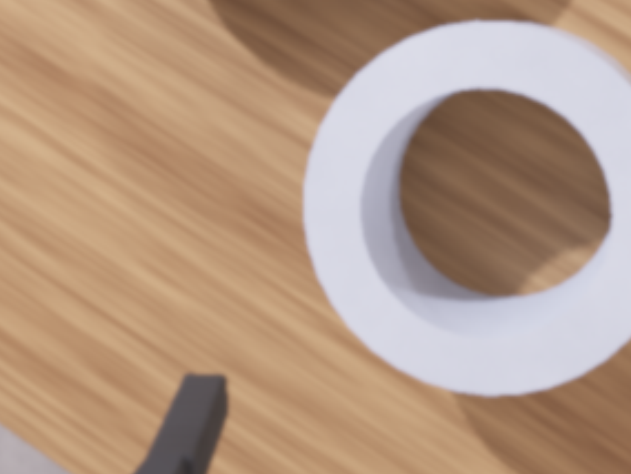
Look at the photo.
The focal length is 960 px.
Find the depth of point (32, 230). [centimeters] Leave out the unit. 39.5
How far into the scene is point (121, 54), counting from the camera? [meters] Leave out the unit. 0.365
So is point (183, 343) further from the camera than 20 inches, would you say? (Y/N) N
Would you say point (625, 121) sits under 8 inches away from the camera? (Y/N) N
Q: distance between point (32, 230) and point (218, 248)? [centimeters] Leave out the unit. 8.2
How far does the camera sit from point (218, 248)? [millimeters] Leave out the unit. 369
